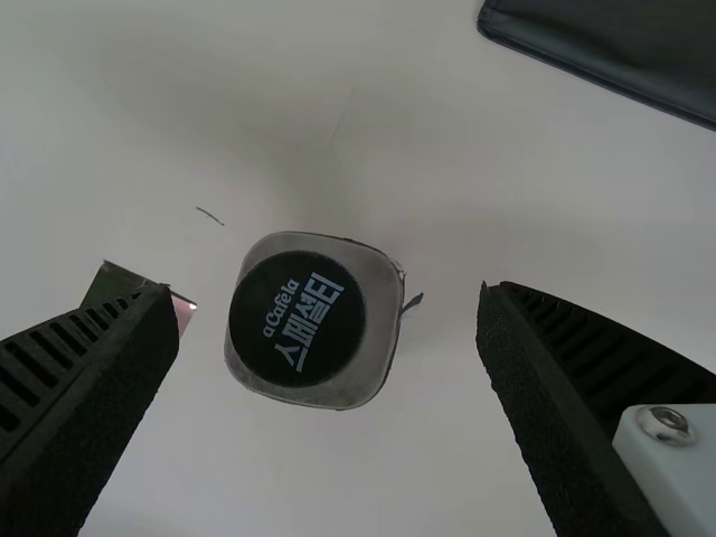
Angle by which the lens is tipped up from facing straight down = 7°
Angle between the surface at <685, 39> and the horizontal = 88°
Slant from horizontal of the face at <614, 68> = 52°
